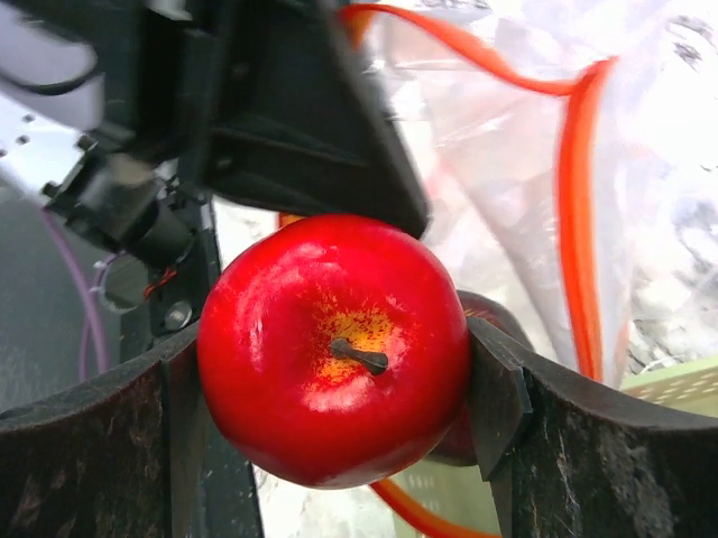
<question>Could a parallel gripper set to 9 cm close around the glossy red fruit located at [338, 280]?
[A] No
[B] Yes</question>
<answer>B</answer>
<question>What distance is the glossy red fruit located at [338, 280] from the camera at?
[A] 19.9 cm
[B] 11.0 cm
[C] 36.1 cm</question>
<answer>B</answer>
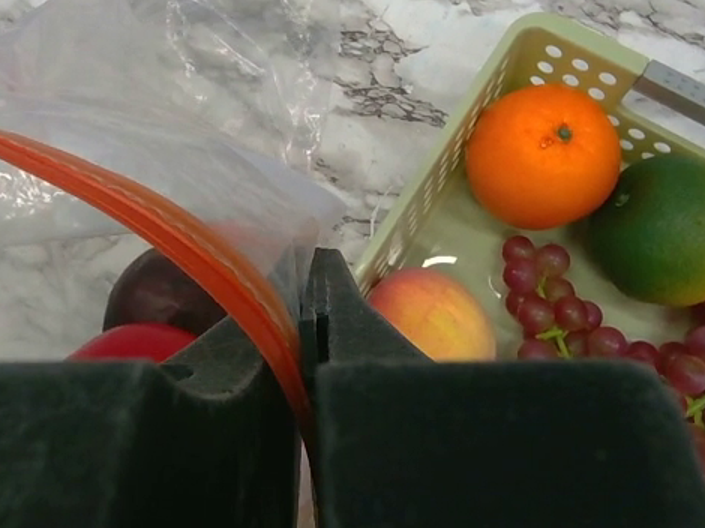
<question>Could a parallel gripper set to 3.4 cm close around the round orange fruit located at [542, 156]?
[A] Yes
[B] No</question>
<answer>B</answer>
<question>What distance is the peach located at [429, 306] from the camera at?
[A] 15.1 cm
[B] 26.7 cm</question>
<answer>B</answer>
